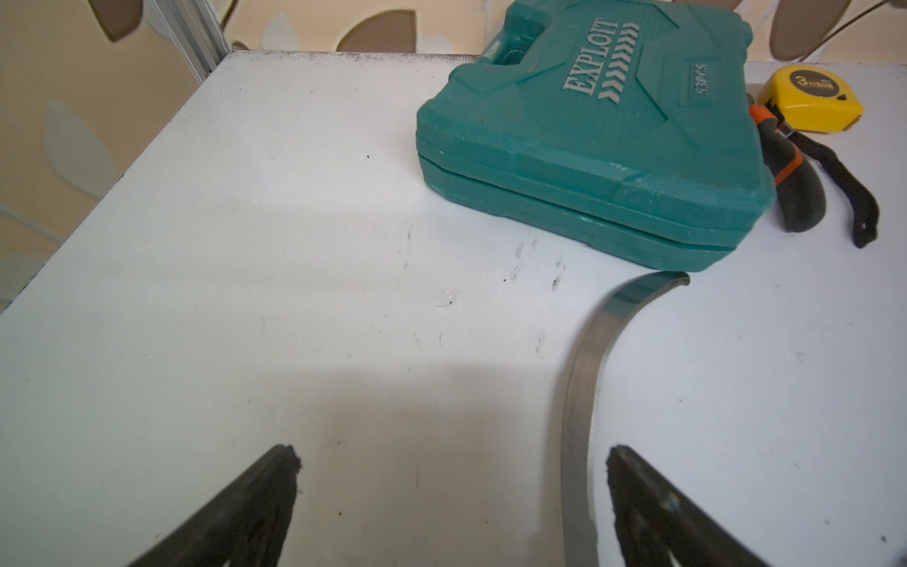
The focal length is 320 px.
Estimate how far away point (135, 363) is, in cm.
16.5
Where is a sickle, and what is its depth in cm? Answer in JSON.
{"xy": [579, 373], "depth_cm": 16.0}
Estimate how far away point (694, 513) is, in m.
0.069
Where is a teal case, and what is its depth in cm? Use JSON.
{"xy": [589, 127], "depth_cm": 17.6}
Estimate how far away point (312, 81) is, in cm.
31.5
